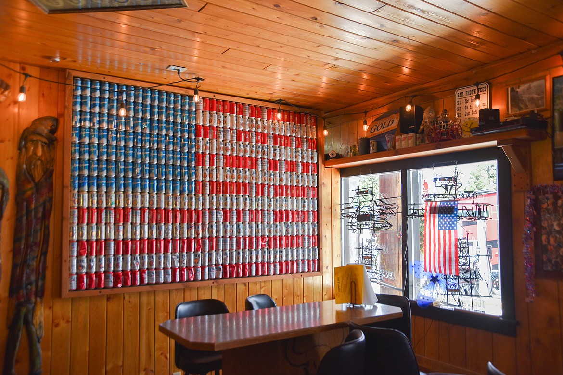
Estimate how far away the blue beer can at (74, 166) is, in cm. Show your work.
Edges: (74, 158), (74, 175)
Actual span: about 14.0 cm
Apparent span = 175 - 158 = 17 px
Focal length: about 440 px
Distance from the camera = focal length * actual span / apparent span = 440 * 14.0 / 17 = 362.4 cm
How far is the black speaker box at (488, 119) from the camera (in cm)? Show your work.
Edges: (478, 118), (500, 118)
Actual span: about 16.7 cm
Apparent span = 500 - 478 = 22 px
Distance from the camera = focal length * actual span / apparent span = 440 * 16.7 / 22 = 334.0 cm
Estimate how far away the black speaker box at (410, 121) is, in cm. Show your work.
Edges: (412, 105), (412, 133)
Actual span: about 26.7 cm
Apparent span = 133 - 105 = 28 px
Distance from the camera = focal length * actual span / apparent span = 440 * 26.7 / 28 = 419.6 cm
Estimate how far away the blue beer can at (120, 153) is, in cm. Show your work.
Edges: (121, 145), (120, 161)
Actual span: about 14.3 cm
Apparent span = sqrt((121 - 120)^2 + (161 - 145)^2) = 16 px
Distance from the camera = focal length * actual span / apparent span = 440 * 14.3 / 16 = 393.2 cm
